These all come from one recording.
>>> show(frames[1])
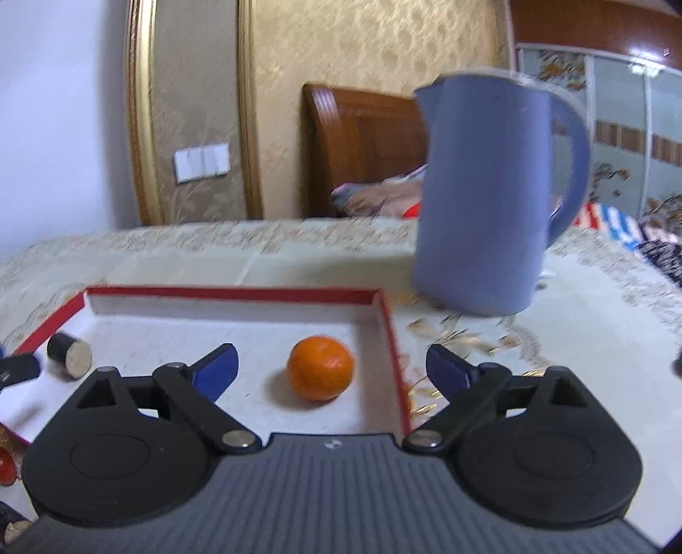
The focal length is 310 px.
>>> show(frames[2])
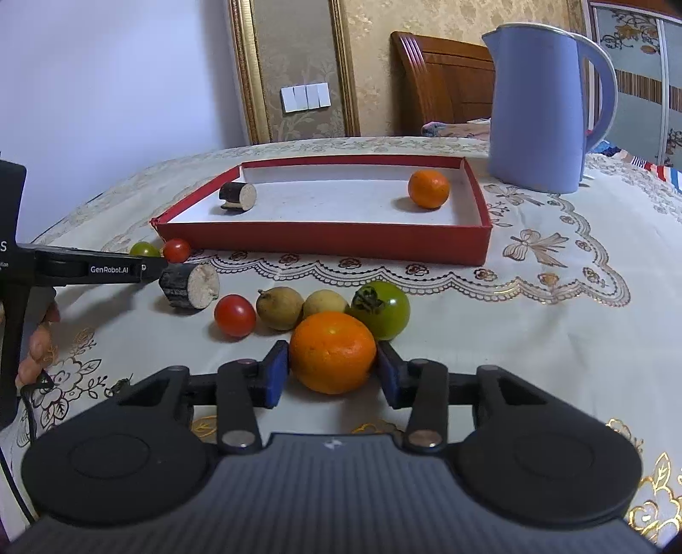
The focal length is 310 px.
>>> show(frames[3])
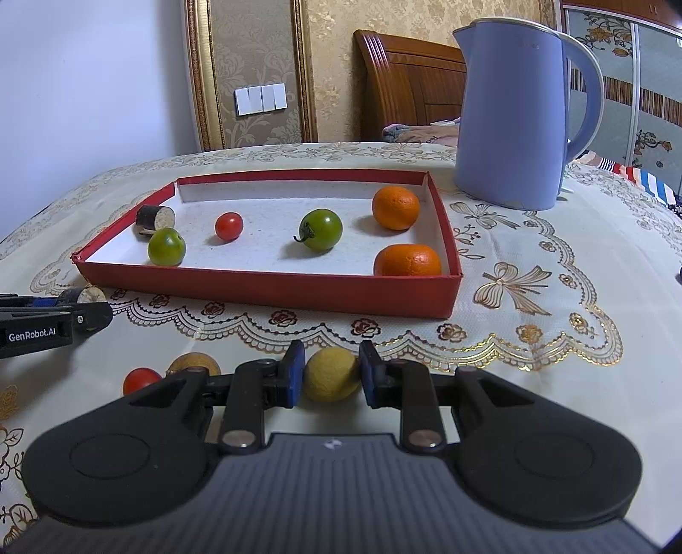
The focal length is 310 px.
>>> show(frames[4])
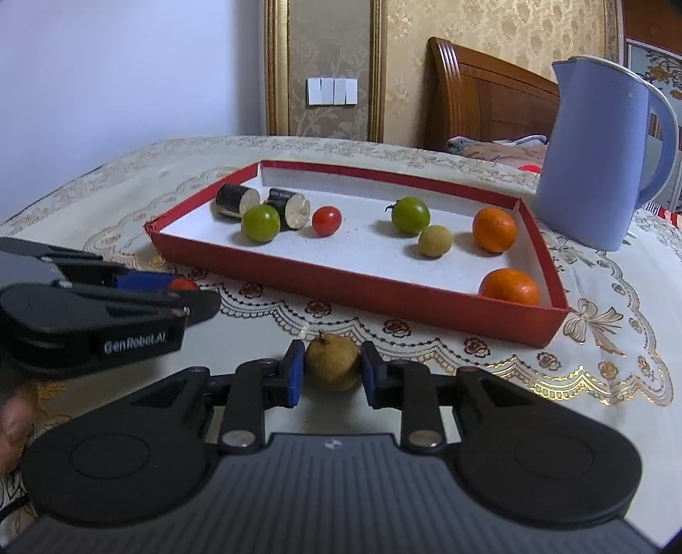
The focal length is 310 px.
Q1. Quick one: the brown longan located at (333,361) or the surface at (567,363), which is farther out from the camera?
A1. the surface at (567,363)

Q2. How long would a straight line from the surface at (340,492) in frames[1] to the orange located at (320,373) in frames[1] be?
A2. about 0.146 m

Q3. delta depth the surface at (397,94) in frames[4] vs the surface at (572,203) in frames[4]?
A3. about 0.756 m

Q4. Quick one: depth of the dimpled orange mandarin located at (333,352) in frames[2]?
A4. about 0.125 m

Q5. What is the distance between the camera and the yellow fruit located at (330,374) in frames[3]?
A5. about 0.125 m

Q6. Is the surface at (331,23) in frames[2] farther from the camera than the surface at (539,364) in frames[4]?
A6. yep

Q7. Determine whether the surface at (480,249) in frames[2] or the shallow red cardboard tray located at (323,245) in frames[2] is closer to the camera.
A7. the surface at (480,249) in frames[2]

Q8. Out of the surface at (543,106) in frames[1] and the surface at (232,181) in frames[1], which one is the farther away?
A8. the surface at (232,181) in frames[1]

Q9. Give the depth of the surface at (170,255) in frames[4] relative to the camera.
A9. about 0.245 m

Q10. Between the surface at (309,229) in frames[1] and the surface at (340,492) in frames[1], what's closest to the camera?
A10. the surface at (340,492) in frames[1]

